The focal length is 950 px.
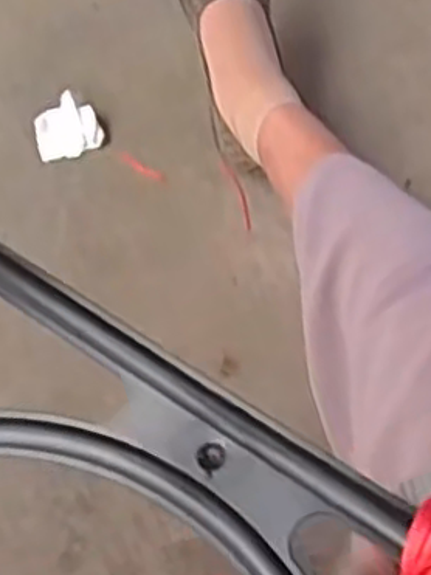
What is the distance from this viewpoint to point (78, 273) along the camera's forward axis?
2.985 feet

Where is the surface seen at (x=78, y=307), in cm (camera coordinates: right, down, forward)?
(-4.7, 0.8, 34.1)

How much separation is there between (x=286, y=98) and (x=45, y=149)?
0.859 feet

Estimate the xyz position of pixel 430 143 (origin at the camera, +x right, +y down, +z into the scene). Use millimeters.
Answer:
(213, -141, 952)

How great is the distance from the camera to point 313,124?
830mm

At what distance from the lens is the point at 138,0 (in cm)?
103.9

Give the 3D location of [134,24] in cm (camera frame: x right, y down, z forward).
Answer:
(-8.0, -26.5, 103.2)

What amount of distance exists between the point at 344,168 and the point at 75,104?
1.172 ft

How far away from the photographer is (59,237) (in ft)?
3.078

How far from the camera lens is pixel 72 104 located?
38.73 inches

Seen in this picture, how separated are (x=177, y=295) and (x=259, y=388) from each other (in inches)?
4.61

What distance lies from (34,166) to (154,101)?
0.442ft

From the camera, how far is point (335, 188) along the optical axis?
718mm

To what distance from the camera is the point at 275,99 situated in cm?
85.1

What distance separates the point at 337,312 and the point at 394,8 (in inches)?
18.94

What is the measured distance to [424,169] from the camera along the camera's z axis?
0.941m

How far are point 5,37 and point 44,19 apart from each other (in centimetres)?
4.4

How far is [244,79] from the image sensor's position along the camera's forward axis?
2.847ft
